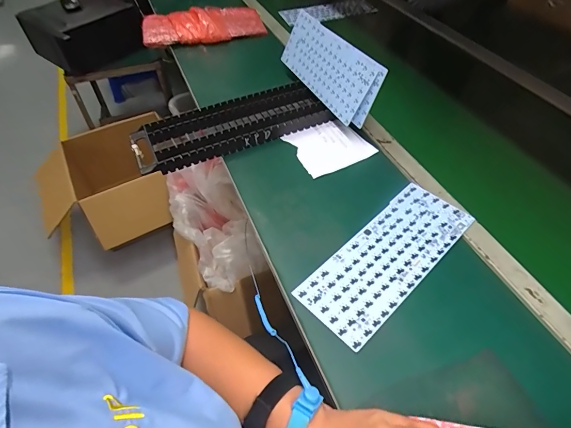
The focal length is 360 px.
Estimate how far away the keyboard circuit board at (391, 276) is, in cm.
55.2
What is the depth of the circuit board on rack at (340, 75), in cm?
77.3
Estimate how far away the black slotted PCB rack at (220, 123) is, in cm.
75.5
